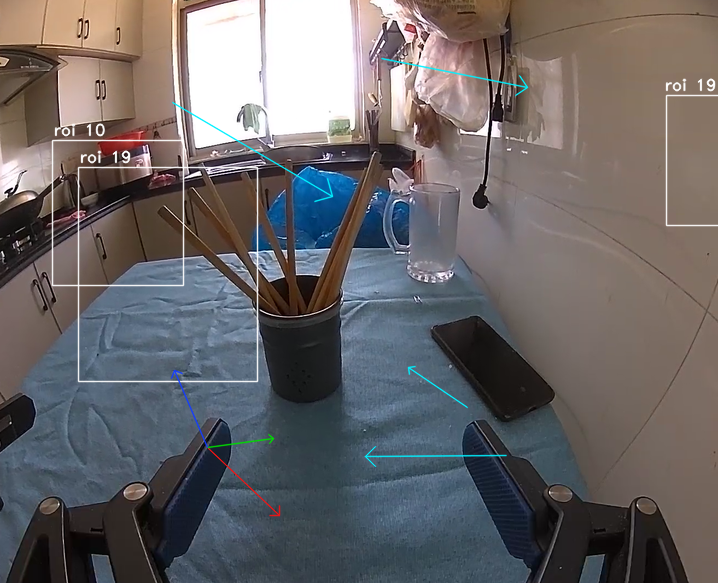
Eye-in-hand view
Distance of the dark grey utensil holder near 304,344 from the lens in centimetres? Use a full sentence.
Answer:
The dark grey utensil holder near 304,344 is at a depth of 27.8 cm.
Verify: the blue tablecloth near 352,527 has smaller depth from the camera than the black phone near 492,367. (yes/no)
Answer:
Yes
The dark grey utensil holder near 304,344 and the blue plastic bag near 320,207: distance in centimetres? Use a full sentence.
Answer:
The dark grey utensil holder near 304,344 and the blue plastic bag near 320,207 are 66.8 cm apart.
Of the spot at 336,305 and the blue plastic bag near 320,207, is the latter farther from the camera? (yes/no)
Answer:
Yes
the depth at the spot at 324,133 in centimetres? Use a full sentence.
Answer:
The spot at 324,133 sits 195.2 cm from the camera.
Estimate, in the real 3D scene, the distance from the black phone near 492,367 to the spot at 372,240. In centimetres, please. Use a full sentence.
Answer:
From the black phone near 492,367 to the spot at 372,240 it is 44.0 cm.
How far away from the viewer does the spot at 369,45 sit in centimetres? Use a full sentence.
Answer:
From the lens, the spot at 369,45 is about 162.8 cm away.
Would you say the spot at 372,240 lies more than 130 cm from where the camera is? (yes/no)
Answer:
No
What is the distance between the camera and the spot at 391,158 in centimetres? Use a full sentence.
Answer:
The photo places the spot at 391,158 at a depth of 150.8 cm.
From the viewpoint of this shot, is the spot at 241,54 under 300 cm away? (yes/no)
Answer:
Yes
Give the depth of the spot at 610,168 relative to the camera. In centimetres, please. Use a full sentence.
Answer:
The depth of the spot at 610,168 is 31.6 cm.
